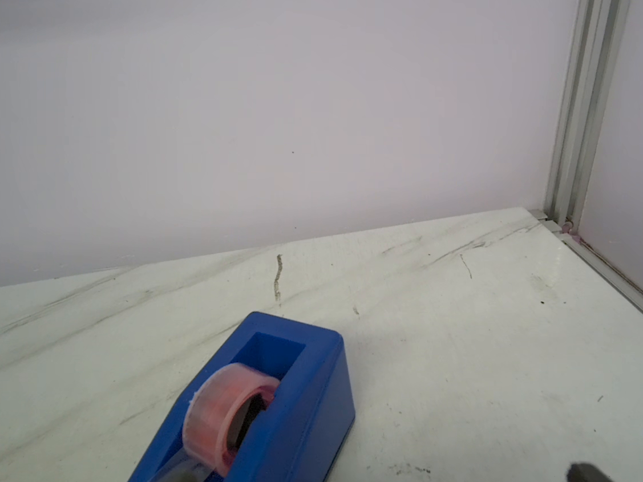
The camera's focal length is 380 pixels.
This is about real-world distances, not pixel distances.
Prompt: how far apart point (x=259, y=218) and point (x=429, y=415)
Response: 0.272 m.

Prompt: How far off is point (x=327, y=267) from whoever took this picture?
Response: 0.365 m.

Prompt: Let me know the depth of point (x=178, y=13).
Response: 0.350 m.

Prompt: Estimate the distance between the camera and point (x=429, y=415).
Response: 0.219 m.

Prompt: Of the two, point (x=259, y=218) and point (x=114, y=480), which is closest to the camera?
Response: Point (x=114, y=480).

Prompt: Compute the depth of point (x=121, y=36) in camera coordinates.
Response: 0.356 m.

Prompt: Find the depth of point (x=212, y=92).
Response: 0.376 m.

